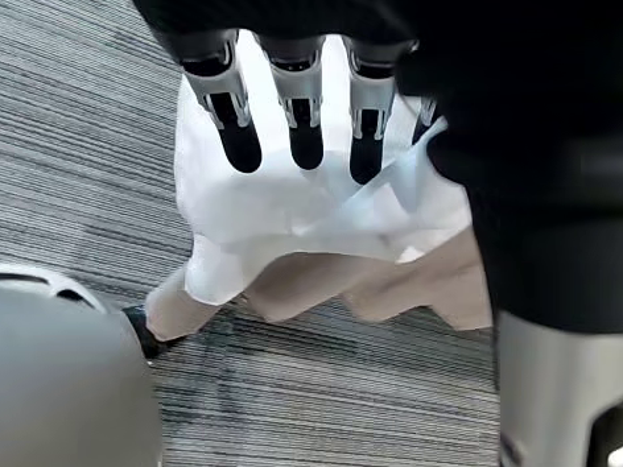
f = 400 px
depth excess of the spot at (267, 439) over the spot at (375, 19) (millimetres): 517
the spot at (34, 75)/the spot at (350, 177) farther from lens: spot at (34, 75)
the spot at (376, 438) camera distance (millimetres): 650
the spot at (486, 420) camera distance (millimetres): 725
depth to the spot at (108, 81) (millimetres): 618
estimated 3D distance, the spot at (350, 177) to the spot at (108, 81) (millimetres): 552
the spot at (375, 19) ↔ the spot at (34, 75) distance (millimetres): 662
